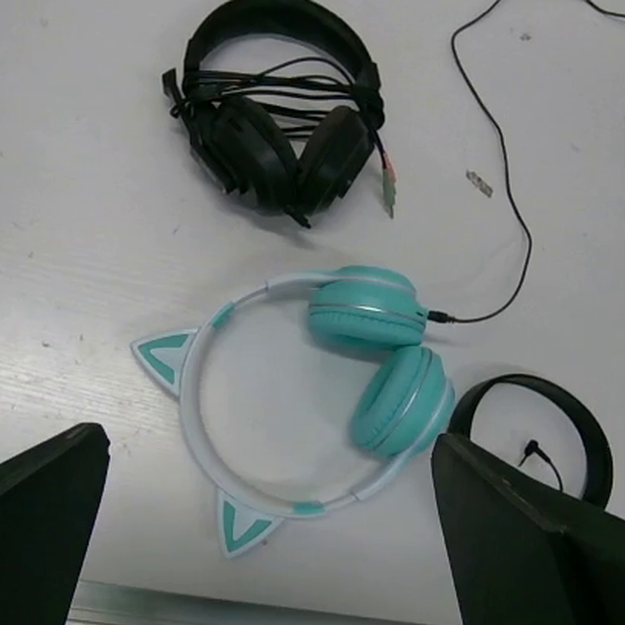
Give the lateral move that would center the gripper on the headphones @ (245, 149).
2.9 centimeters to the left

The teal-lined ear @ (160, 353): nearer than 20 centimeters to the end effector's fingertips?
No

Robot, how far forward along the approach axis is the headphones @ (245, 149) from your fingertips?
Approximately 31.1 centimeters

